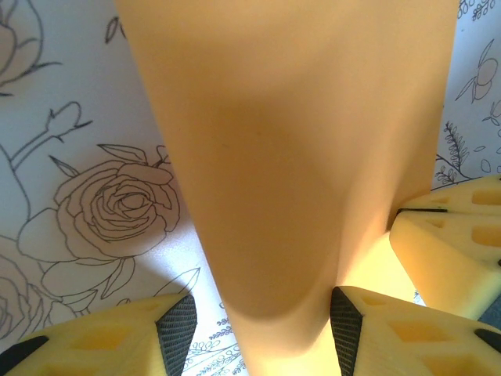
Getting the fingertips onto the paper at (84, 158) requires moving 4 cm left, 5 cm up and 1 cm back.
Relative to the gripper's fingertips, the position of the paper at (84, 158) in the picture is higher.
